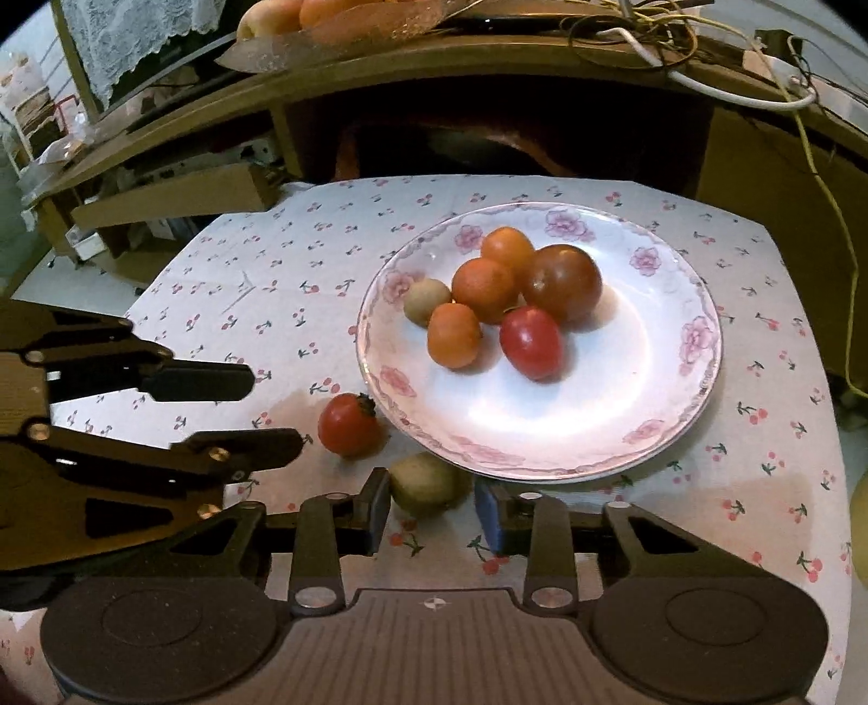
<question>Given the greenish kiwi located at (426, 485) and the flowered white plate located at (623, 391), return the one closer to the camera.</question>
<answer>The greenish kiwi is the nearer one.</answer>
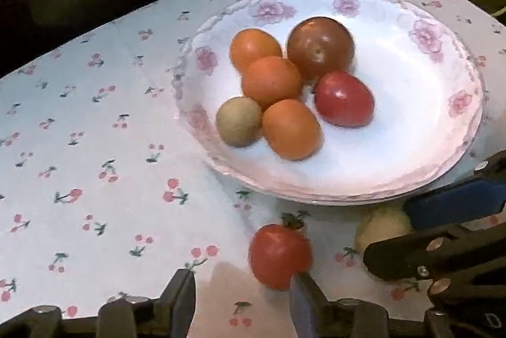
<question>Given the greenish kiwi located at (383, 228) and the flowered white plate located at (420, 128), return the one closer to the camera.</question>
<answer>The greenish kiwi is the nearer one.</answer>
